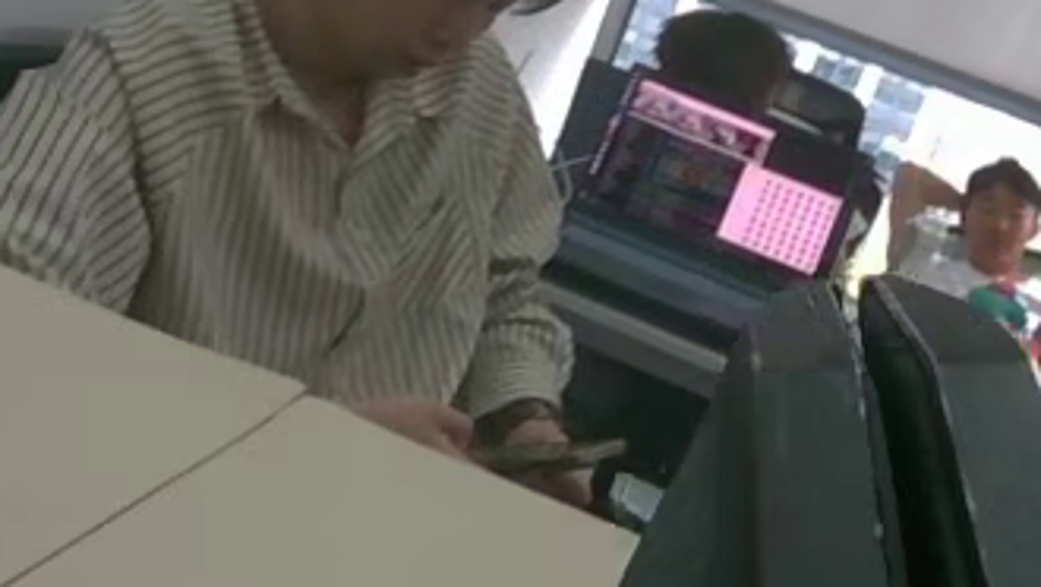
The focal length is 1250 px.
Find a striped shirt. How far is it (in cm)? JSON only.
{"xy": [159, 175], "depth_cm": 92.2}
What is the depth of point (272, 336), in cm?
97.3
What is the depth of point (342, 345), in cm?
100.4
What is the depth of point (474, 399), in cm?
107.3
